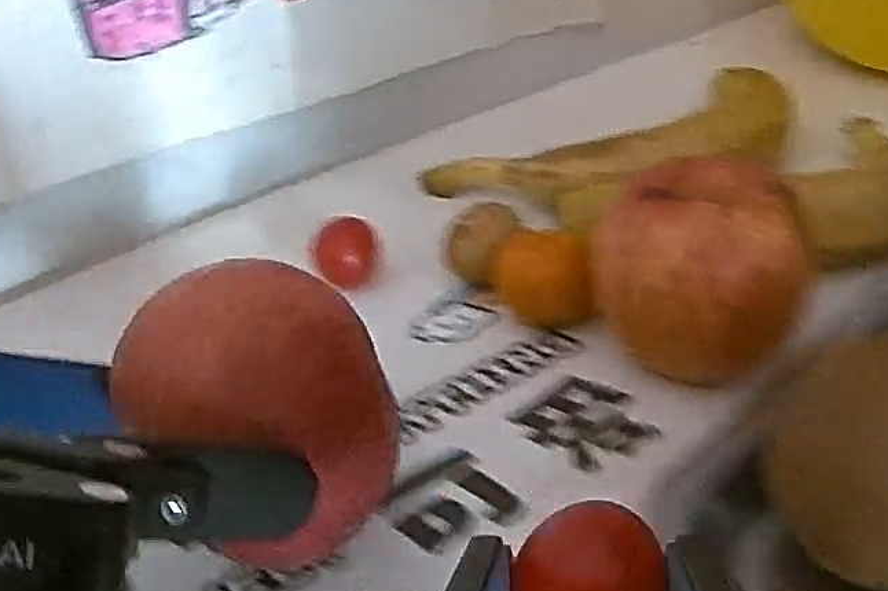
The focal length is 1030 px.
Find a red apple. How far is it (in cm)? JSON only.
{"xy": [701, 265], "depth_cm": 26.4}
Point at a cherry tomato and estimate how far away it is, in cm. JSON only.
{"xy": [587, 569], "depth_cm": 13.6}
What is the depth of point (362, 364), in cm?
21.3
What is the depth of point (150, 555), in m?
0.241
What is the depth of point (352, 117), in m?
0.443
